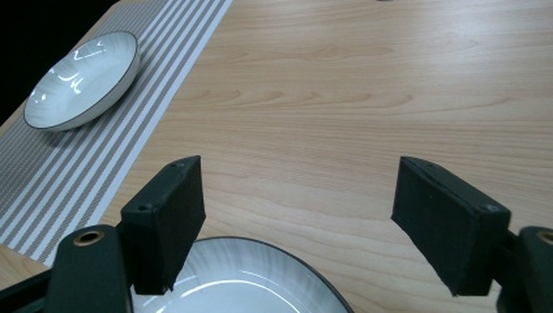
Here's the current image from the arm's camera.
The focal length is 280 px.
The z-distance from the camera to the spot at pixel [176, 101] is 33.5 cm.
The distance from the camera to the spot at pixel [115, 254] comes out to 5.8 cm.
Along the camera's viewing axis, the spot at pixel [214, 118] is 29.7 cm out.
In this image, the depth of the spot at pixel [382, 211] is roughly 19.3 cm.
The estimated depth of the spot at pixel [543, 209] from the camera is 16.5 cm.
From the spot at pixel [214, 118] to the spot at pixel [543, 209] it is 26.7 cm.
